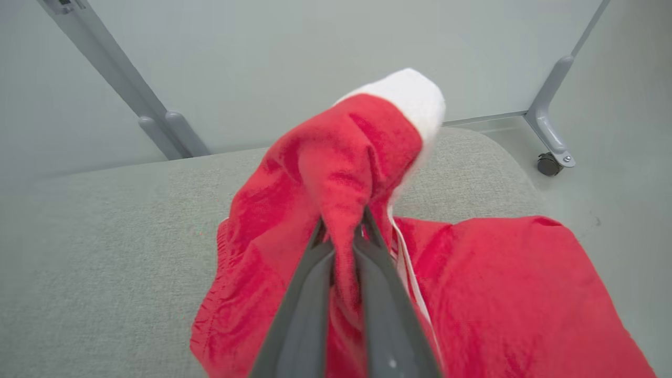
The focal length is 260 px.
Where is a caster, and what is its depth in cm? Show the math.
Position in the image: (549, 167)
Endpoints: (539, 155), (556, 174)
Apparent span = √((556 - 539)² + (174 - 155)²) = 25 px
Physical span ≈ 7.0 cm
Distance from the camera = focal length · physical span / apparent span = 260 · 7.0 / 25 = 72.8 cm
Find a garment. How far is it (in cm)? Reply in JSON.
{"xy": [510, 295], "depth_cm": 18.7}
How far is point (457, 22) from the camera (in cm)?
51.2
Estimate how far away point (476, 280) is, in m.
0.195
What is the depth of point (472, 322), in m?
0.177
